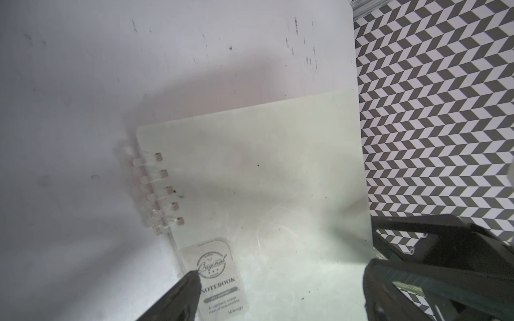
side-to-side offset of the larger notebook from fingertips
Measure in cm. A rough figure will do.
Left 1 cm.
How far does the TCP still need to travel forward to reach the level of the larger notebook, in cm? A rough figure will do.
About 6 cm.
